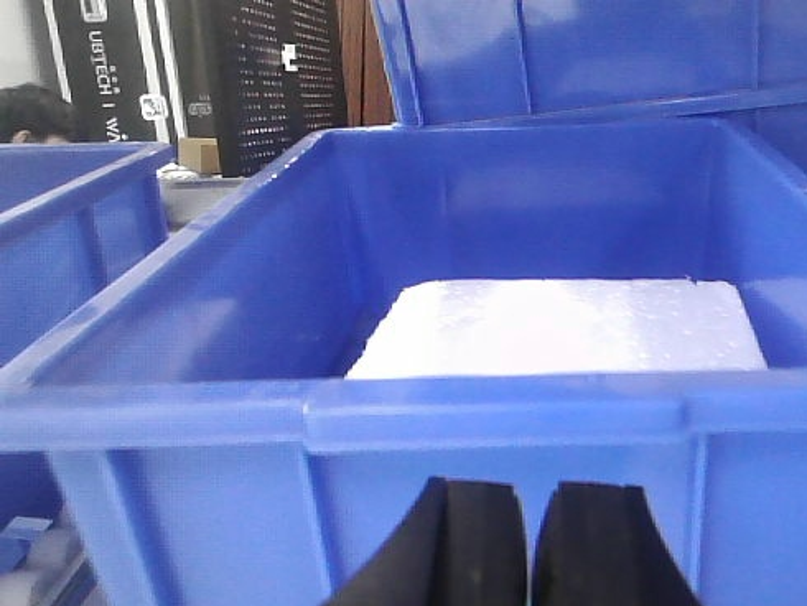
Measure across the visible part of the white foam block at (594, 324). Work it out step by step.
Actual span ~ 23.9 cm
Edge pixels: (376, 330), (748, 321)
Span in the image = sqrt((748 - 376)**2 + (330 - 321)**2) = 372 px
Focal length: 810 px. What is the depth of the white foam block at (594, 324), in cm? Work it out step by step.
Distance from the camera = focal length * actual span / span in the image = 810 * 23.9 / 372 = 52.0 cm
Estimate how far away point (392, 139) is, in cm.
68.7
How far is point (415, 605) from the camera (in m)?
0.086
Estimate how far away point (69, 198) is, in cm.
55.2
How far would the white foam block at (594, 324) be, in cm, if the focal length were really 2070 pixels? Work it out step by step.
Distance from the camera = focal length * actual span / span in the image = 2070 * 23.9 / 372 = 133.0 cm
